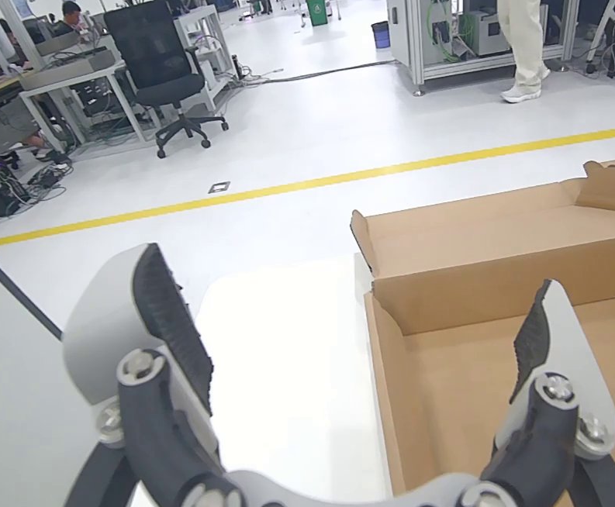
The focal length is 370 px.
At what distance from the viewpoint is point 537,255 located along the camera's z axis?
322mm

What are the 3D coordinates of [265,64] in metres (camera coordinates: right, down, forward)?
(-0.499, -2.265, 4.533)

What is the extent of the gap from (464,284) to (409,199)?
1.54 metres

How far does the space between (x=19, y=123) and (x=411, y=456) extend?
4535mm

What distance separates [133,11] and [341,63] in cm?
208.5

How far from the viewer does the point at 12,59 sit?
368.5cm

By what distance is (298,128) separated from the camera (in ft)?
9.48

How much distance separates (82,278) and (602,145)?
2.81m

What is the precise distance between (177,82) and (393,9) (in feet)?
6.01

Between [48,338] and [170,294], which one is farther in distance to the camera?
[48,338]

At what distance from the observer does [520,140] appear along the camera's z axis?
78.85 inches

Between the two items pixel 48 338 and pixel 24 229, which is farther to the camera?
pixel 24 229

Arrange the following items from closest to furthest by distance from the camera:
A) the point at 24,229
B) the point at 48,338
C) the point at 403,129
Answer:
the point at 48,338, the point at 403,129, the point at 24,229

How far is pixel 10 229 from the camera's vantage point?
108.85 inches

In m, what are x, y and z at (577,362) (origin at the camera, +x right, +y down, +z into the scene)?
(0.067, 0.027, 0.084)

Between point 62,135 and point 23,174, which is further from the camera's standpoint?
point 62,135

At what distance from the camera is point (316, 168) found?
229.5cm

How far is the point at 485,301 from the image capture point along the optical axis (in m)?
0.34

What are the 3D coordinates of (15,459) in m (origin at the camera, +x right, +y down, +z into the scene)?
(-0.371, 0.259, 0.473)

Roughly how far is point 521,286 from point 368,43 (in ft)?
15.68

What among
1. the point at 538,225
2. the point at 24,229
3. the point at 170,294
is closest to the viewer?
the point at 170,294

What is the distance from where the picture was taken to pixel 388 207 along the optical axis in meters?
1.80

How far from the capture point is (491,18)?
260.0cm
